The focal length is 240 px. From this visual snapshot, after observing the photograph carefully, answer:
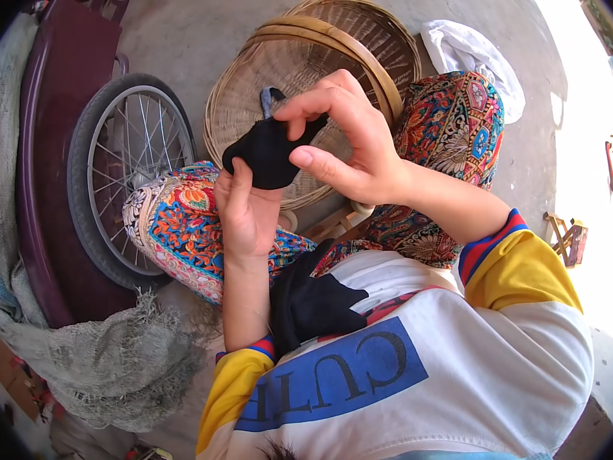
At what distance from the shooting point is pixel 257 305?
0.926 feet

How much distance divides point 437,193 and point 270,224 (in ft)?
0.582

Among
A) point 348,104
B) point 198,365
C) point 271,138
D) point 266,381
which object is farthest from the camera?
point 198,365

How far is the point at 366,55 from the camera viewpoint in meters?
0.233

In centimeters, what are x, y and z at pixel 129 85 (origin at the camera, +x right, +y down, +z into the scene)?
(-32.7, -26.1, 27.6)

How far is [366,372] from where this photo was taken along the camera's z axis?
185 millimetres

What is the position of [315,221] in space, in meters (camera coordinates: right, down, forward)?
(0.026, -0.025, 0.711)

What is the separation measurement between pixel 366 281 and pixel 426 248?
0.112 m

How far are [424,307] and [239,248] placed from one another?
20.2 cm

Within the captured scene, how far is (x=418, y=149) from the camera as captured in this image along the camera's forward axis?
0.282 metres

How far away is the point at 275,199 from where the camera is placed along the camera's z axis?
0.257 m

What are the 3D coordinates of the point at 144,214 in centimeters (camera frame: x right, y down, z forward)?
(-19.4, -1.8, 23.4)

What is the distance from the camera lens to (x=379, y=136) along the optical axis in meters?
0.146

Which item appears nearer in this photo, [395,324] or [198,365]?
[395,324]

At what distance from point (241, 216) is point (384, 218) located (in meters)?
0.250

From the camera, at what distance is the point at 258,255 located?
0.255 metres

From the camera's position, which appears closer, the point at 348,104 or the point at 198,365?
the point at 348,104

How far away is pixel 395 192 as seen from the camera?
191 millimetres

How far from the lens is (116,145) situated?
0.356 meters

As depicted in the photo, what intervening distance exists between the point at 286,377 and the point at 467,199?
276 mm

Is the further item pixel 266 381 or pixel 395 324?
pixel 266 381

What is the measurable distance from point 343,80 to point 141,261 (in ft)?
1.488

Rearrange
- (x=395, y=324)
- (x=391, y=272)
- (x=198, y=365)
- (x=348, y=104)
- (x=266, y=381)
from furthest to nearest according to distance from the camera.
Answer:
(x=198, y=365)
(x=391, y=272)
(x=266, y=381)
(x=395, y=324)
(x=348, y=104)
